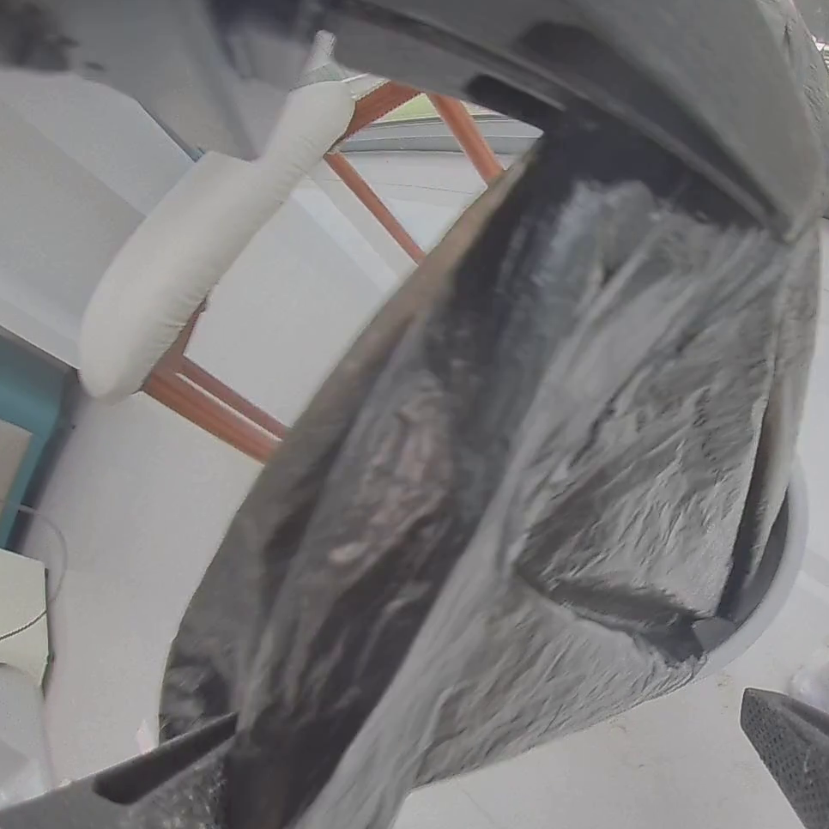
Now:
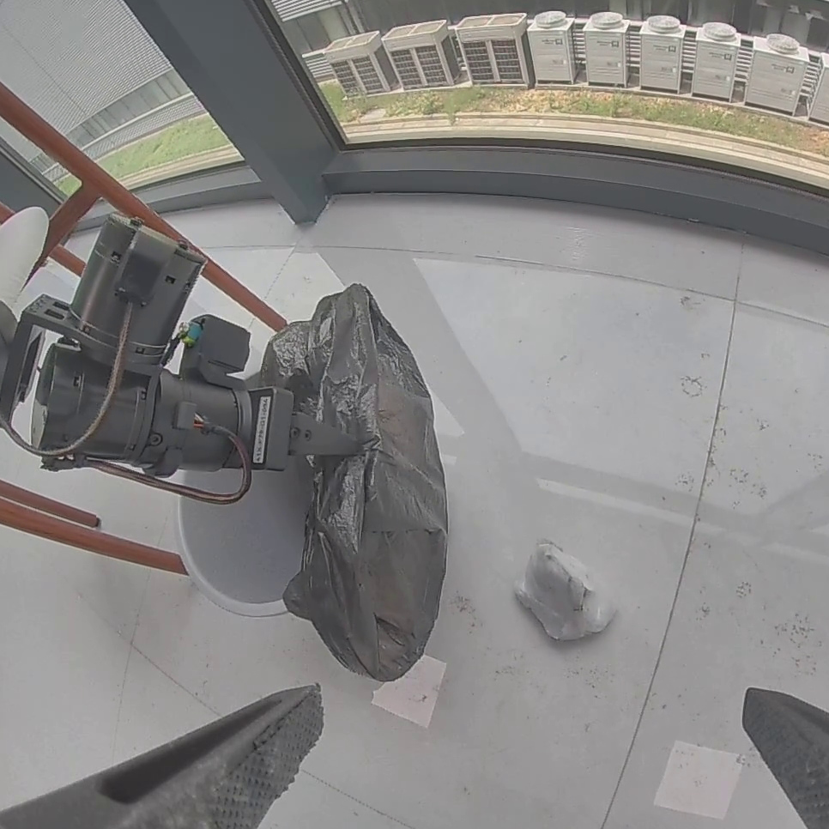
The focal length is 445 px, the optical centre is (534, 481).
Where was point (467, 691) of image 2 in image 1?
[693, 773]
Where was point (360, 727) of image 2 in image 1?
[555, 772]
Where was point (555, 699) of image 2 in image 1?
[786, 811]
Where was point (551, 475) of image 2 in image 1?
out of view
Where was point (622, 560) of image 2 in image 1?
out of view
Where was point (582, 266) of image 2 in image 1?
out of view
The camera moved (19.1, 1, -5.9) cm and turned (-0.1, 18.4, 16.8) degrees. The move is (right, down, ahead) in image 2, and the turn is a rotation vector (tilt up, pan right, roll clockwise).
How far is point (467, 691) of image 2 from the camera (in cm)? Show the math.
In image 1: (693, 773)
Lens distortion: too large to triangulate
Estimated depth ≈ 49.8 cm
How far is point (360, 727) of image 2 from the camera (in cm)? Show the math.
In image 1: (555, 772)
Lens distortion: too large to triangulate
Estimated depth ≈ 50.3 cm
